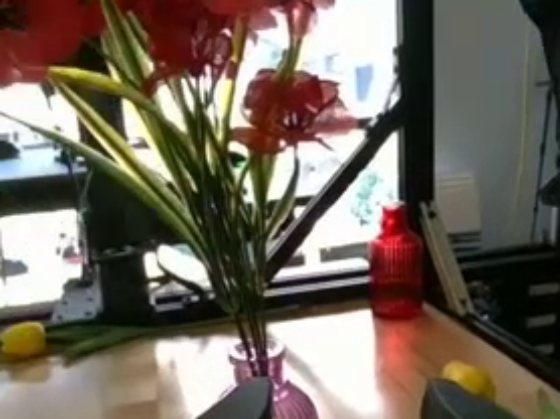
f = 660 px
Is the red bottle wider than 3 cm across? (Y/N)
Y.
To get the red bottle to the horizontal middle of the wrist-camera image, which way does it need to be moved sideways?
Left.
